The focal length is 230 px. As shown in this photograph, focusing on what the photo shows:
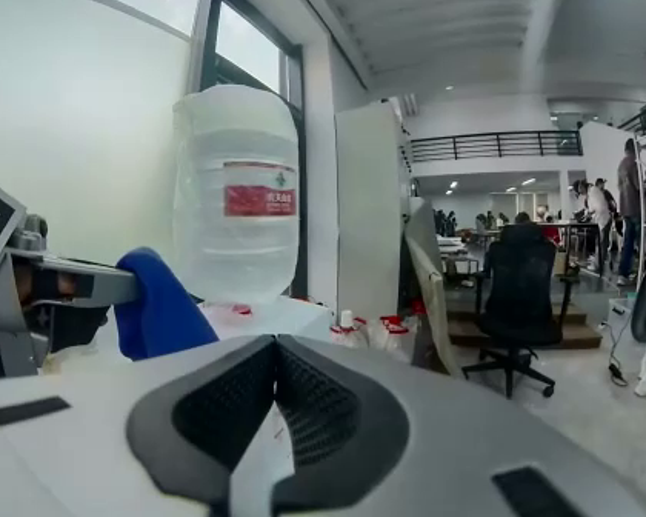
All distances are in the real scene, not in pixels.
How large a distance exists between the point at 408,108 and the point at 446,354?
6.784 meters

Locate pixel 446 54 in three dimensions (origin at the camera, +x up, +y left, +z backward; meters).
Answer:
(2.135, -1.475, -1.892)

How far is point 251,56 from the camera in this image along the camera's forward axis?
117.2 cm

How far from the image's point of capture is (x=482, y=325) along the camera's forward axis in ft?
4.789

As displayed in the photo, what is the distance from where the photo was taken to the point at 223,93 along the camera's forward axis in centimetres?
32.3

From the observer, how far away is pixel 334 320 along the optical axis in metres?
1.677

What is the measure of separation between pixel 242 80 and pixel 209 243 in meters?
1.181

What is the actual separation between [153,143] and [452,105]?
7.094 meters

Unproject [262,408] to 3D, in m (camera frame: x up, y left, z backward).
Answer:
(-0.073, 0.026, -0.102)

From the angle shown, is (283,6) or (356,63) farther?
(356,63)

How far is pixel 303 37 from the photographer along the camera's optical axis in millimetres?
1386

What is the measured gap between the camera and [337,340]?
126.2 centimetres

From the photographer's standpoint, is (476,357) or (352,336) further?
(476,357)

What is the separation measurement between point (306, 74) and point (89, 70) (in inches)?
60.83

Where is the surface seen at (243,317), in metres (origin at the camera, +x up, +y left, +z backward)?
(-0.130, 0.165, -0.477)

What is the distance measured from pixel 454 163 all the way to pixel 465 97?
1797mm

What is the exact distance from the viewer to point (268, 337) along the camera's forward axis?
0.104m

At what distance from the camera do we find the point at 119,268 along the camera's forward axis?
0.538ft

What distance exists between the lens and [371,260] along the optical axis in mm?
1534

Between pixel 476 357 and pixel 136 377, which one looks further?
pixel 476 357

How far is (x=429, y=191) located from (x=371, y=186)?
223.88 inches

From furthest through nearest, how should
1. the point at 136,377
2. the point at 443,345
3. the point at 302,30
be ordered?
1. the point at 302,30
2. the point at 443,345
3. the point at 136,377

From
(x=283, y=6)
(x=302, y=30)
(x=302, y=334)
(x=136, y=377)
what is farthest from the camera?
(x=302, y=30)
